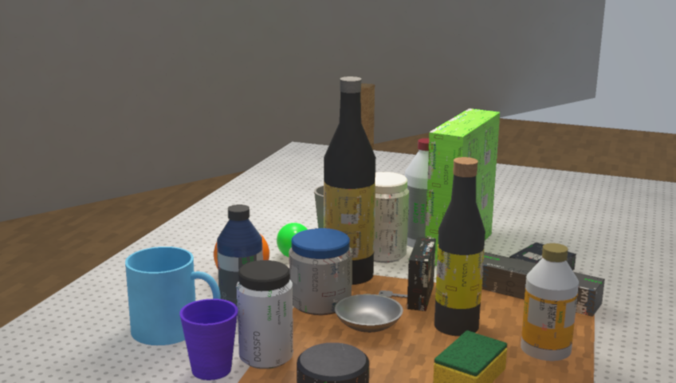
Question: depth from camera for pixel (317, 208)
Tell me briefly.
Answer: The z-distance from the camera to pixel (317, 208) is 4.5 feet.

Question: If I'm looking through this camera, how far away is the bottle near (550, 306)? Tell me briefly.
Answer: Seen from the camera, the bottle near (550, 306) lies at a depth of 3.4 feet.

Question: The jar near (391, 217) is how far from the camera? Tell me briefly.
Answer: The jar near (391, 217) lies at roughly 4.3 feet from the camera.

